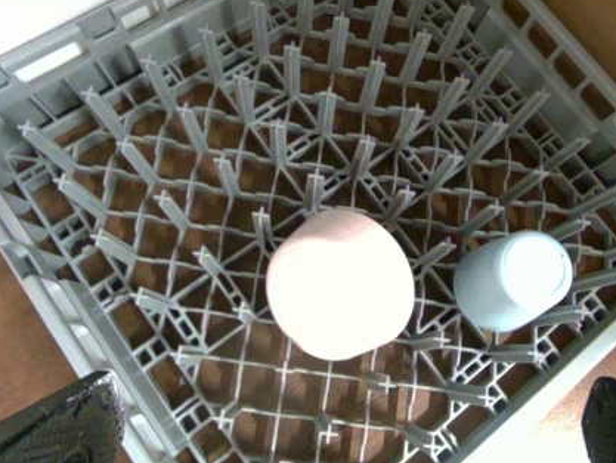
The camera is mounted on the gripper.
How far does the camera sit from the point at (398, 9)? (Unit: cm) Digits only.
52.4
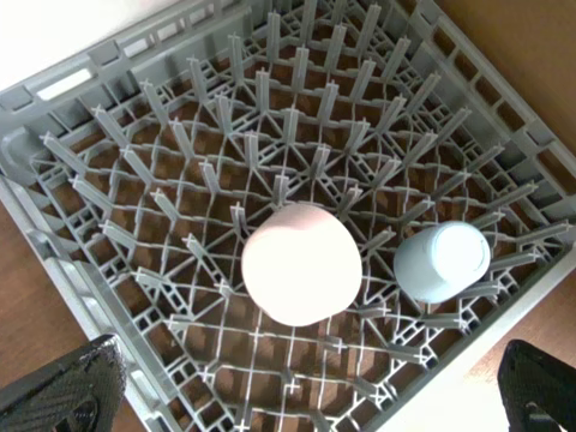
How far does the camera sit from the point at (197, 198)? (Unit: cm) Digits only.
46.7
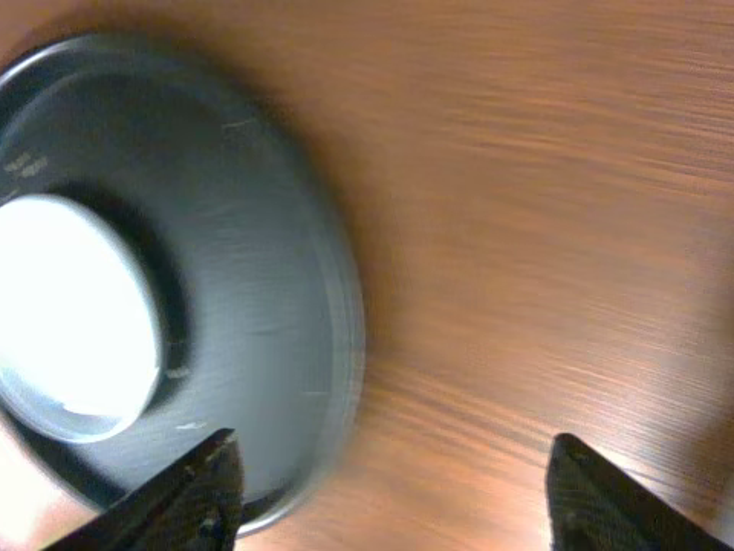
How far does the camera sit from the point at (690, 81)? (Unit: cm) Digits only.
22.4
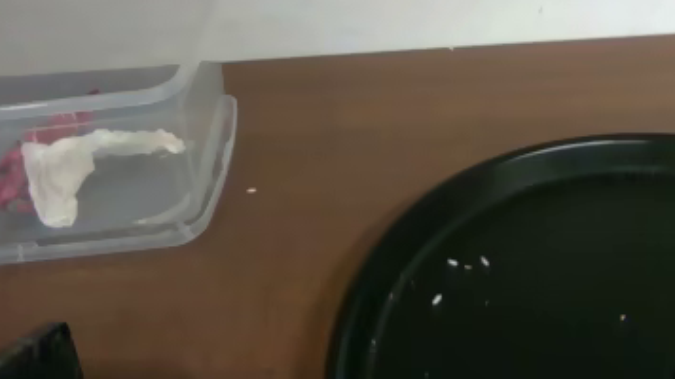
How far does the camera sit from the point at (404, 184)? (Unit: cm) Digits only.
42.2
